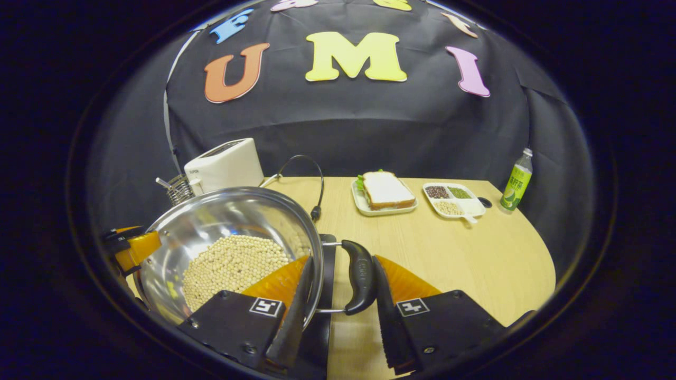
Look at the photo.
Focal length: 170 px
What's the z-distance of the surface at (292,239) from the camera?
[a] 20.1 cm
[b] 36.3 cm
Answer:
a
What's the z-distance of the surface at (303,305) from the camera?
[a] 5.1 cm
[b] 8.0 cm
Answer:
b
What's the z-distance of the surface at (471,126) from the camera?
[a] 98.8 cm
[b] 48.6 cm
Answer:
b
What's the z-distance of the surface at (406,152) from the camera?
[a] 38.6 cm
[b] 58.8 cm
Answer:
b
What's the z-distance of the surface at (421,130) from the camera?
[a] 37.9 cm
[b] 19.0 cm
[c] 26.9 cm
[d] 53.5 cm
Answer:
d
